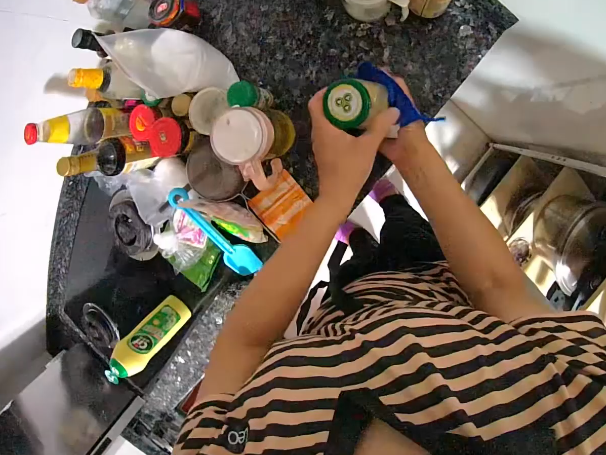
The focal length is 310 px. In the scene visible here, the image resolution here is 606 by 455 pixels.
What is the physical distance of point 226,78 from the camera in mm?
481

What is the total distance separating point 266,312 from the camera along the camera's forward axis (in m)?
0.326

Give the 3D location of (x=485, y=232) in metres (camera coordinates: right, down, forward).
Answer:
(0.234, 0.009, 0.353)

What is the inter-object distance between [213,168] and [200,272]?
0.220m

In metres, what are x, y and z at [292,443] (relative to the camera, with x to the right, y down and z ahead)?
(-0.010, 0.157, 0.187)

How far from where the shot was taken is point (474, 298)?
0.360 metres

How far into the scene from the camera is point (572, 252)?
1.501ft

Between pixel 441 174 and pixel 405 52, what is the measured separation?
0.747 feet

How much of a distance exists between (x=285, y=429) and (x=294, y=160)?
17.17 inches

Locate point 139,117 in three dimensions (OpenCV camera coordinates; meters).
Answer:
(-0.300, -0.192, 0.481)

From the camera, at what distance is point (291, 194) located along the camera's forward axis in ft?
1.814

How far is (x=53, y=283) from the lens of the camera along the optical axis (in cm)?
83.4

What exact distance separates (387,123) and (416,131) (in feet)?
0.202

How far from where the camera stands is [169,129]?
455 mm

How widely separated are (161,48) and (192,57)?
0.057 metres

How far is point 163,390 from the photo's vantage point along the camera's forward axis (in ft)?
2.838

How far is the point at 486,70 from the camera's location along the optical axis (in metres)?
1.076

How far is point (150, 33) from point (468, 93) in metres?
1.231
